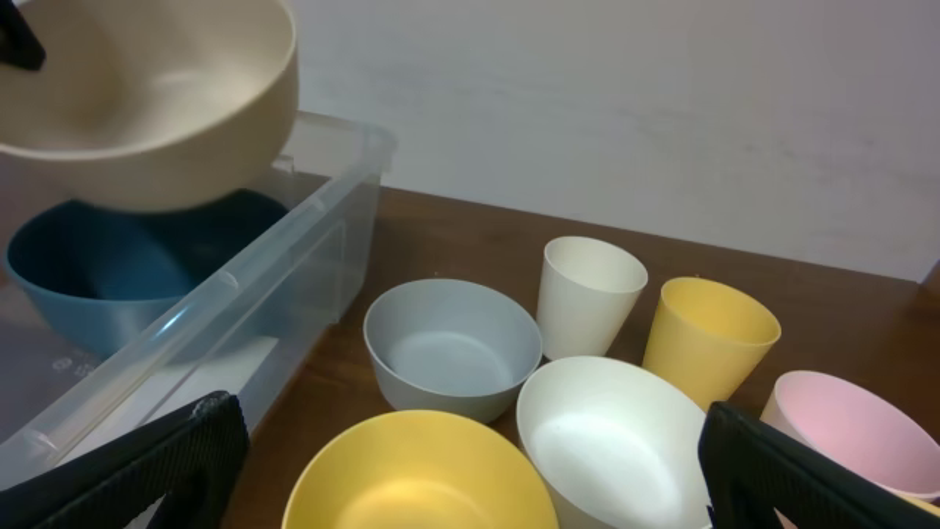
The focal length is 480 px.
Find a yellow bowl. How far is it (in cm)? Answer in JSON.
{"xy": [419, 469], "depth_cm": 26.2}
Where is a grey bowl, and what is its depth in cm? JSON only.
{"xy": [451, 335], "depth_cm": 38.0}
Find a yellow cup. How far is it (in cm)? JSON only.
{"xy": [699, 351], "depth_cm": 29.9}
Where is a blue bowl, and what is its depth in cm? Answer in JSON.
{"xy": [106, 265], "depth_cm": 34.6}
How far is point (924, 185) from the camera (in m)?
0.550
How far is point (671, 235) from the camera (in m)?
0.616
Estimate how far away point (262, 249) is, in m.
0.209
